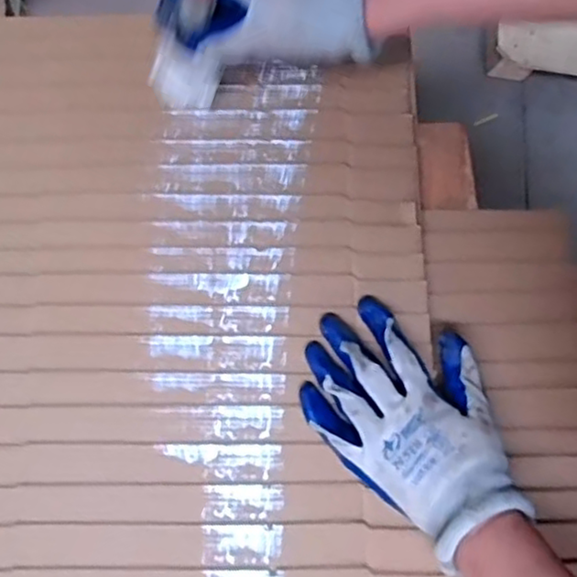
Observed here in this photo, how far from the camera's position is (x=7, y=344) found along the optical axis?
0.516 metres

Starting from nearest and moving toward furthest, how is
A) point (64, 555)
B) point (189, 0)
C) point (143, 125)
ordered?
point (189, 0) → point (64, 555) → point (143, 125)

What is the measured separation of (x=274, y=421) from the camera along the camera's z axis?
20.51 inches

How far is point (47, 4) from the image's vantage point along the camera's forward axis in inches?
53.91

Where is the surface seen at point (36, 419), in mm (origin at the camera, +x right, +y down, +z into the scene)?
(-197, 100, 509)

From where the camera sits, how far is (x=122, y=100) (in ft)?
1.819

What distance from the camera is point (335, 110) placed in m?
0.570

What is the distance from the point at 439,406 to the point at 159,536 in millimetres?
227

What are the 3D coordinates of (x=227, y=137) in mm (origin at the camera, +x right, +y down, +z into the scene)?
(-54, -134, 555)

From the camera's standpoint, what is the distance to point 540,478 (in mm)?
550

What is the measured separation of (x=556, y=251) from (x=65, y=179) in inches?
16.90

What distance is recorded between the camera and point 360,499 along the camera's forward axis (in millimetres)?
521

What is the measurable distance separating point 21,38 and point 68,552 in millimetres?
438

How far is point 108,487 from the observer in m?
0.507

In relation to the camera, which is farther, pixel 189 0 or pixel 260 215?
pixel 260 215

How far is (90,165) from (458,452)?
367 mm

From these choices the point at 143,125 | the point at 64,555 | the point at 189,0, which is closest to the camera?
the point at 189,0

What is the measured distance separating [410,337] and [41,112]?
0.371 m

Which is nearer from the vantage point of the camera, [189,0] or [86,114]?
[189,0]

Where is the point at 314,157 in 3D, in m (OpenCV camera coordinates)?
(0.022, -0.117, 0.558)

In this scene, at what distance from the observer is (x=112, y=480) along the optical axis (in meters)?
0.507

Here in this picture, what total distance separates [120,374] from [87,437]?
2.06 inches
